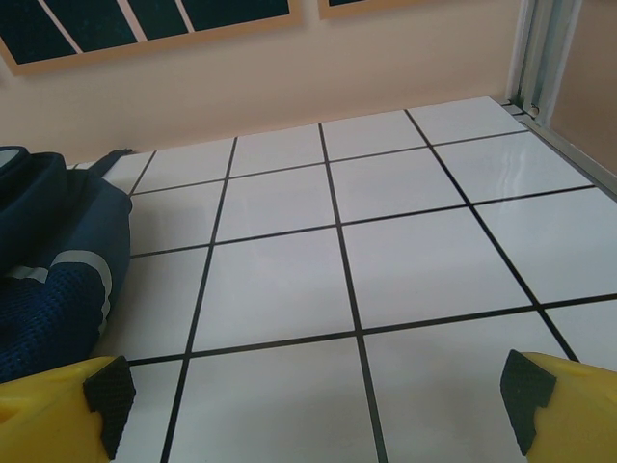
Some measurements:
fingertips to the student bag located at <53, 271> along approach axis: 95 millimetres
